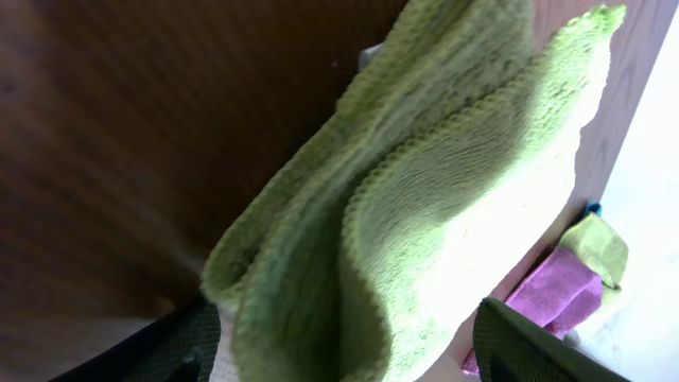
Seen from the camera, the spot at (x=584, y=348) lies at a depth of 120.0 cm.
The spot at (x=24, y=173) lies at roughly 5.8 cm from the camera.
As the crow flies, the spot at (x=584, y=348) to the spot at (x=489, y=342) is 147.3 cm.
In the real scene, the spot at (x=354, y=54) and the spot at (x=181, y=364) are separated by 8.7 cm, point to point.
